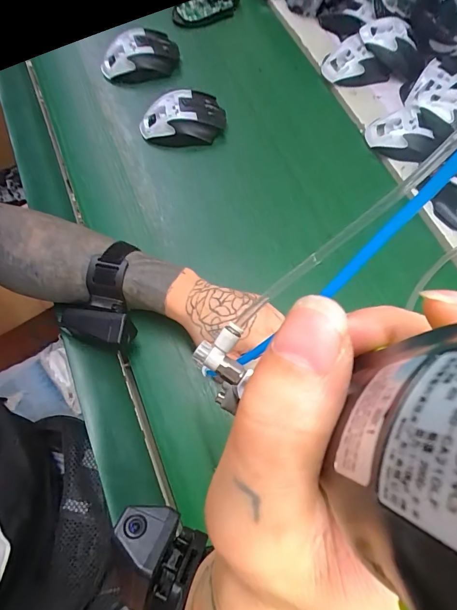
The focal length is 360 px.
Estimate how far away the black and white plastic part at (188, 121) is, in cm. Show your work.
Edges: (139, 123), (226, 123)
Physical size: about 12.1 cm
Size in pixels = 226 - 139 = 87 px
Depth = focal length * physical size / size in pixels = 360 * 12.1 / 87 = 50.1 cm
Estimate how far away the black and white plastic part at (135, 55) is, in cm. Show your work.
Edges: (104, 55), (180, 55)
Physical size: about 10.8 cm
Size in pixels = 180 - 104 = 76 px
Depth = focal length * physical size / size in pixels = 360 * 10.8 / 76 = 51.2 cm
